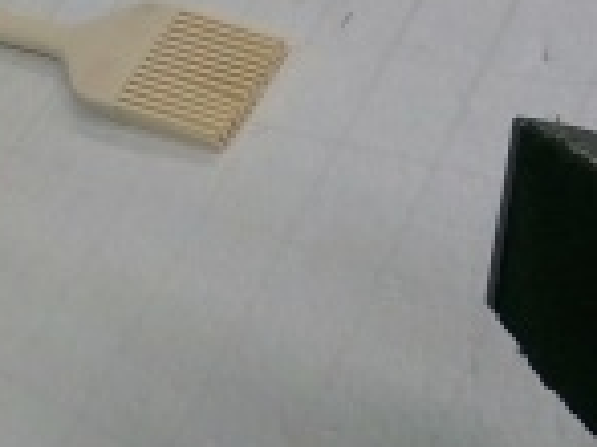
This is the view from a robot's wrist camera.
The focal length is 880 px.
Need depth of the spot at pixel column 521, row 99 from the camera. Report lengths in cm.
The camera is 17.4cm from the spot at pixel column 521, row 99.
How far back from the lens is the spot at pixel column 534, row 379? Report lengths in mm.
145mm or so.
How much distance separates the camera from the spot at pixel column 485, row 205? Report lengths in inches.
6.4in, roughly.
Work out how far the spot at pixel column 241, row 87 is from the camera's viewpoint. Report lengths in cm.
Around 19.1cm.
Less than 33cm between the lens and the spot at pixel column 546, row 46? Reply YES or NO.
YES
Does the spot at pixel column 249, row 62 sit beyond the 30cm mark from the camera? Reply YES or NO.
NO
